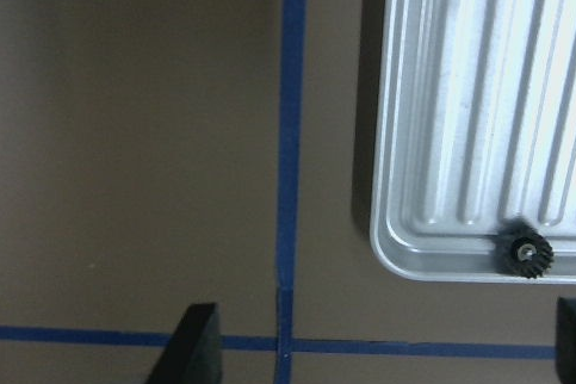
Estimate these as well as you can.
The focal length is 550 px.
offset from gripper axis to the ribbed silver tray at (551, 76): 8.0 cm to the right and 6.4 cm up
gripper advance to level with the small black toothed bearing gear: 10.7 cm
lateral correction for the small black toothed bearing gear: 7.6 cm to the right
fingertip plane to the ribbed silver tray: 9.3 cm
